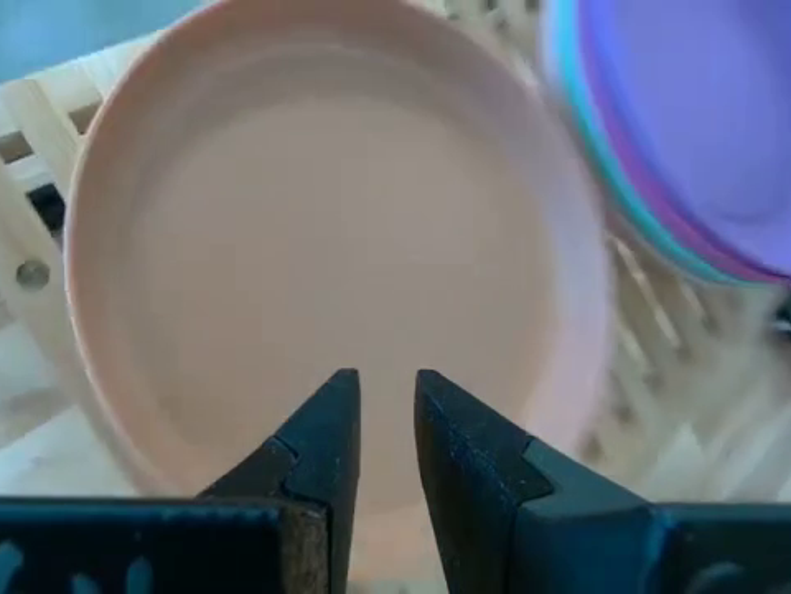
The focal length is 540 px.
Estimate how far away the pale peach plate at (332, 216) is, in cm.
17.8
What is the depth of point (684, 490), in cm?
48.7
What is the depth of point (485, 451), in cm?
7.1
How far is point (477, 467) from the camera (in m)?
0.071
